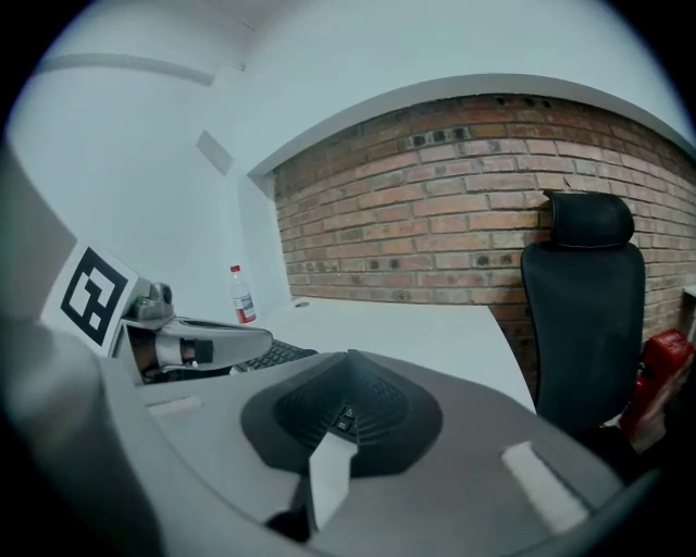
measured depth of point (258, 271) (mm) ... 741
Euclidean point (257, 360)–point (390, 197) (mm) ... 605
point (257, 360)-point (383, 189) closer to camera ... point (257, 360)
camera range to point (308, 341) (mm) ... 421
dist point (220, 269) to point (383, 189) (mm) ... 810
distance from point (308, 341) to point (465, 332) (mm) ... 405
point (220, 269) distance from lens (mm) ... 687
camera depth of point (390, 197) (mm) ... 520
